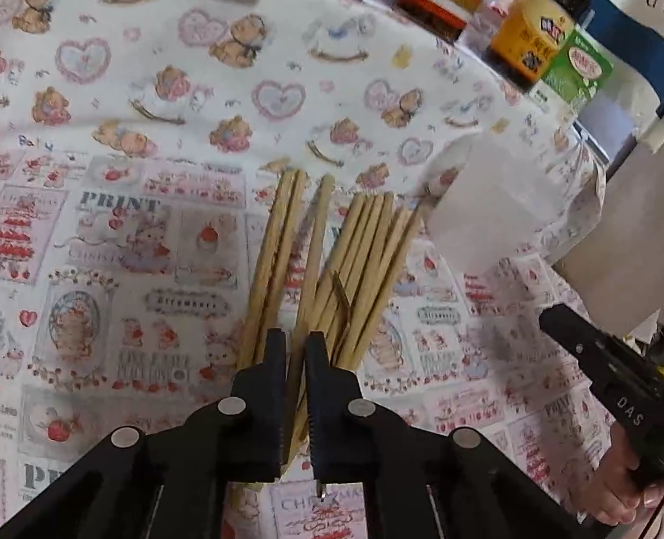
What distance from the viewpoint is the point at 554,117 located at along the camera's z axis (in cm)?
29.7

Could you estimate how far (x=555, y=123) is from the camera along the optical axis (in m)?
0.29

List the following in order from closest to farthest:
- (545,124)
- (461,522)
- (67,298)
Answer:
1. (461,522)
2. (67,298)
3. (545,124)

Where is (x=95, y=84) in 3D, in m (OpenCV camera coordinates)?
(-0.140, -0.112, 0.148)

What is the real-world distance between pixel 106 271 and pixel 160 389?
7.1 cm

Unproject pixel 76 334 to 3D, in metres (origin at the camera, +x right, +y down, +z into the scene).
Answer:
(-0.119, 0.033, 0.127)

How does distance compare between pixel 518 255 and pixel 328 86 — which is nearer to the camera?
pixel 328 86

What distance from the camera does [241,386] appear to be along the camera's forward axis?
8.5cm

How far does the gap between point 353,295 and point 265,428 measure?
14.4cm

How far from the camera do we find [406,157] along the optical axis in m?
0.28

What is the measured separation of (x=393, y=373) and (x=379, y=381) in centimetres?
1.2

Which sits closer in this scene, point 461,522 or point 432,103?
point 461,522

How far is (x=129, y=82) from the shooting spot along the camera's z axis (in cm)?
15.9

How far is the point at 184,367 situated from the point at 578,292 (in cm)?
54.3

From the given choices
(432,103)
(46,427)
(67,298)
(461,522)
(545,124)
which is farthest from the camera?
(545,124)

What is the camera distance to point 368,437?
0.07m

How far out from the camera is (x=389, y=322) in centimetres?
21.9

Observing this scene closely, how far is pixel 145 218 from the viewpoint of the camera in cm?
18.3

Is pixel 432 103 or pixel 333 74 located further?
pixel 432 103

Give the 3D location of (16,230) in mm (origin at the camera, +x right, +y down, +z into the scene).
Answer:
(-181, -20, 134)

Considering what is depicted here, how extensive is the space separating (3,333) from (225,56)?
197 millimetres

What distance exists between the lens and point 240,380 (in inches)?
3.42

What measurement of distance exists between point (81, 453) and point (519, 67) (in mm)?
405
